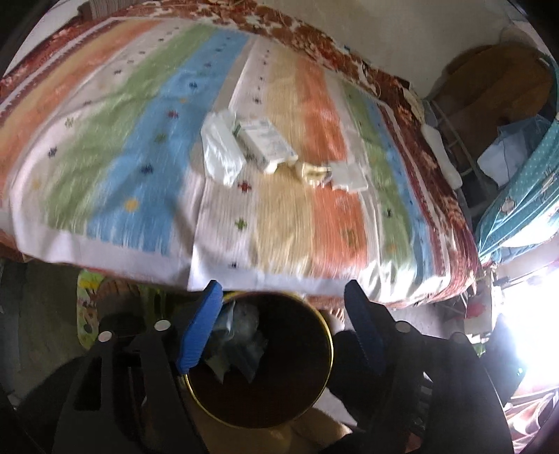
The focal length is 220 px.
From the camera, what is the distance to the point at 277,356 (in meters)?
0.44

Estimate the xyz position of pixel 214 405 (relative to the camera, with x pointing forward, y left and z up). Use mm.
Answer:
(248, 111, -282)

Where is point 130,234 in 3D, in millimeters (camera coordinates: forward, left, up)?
(209, 181, -4)

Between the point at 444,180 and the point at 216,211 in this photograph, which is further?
the point at 444,180

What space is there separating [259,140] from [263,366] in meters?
0.48

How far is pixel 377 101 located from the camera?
2.676 ft

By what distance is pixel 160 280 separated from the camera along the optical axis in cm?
24.0

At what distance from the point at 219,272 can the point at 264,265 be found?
0.199ft

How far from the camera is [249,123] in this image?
0.32 meters

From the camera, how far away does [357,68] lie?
81.7 cm

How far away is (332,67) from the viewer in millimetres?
744

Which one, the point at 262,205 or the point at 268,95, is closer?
the point at 262,205

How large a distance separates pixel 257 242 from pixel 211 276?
0.244 ft

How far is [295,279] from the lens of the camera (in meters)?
0.31

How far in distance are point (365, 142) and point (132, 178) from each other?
0.57m

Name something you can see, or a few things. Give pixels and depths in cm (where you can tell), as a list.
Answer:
- white plastic bag (220,154): 29.5 cm
- white folded paper (349,176): 40.7 cm
- white box (266,143): 32.1 cm
- bed (245,223): 27.7 cm
- blue face mask (223,325): 32.1 cm
- green mat (87,291)

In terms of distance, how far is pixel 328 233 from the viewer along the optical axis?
1.126 ft

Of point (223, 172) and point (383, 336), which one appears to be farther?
point (223, 172)
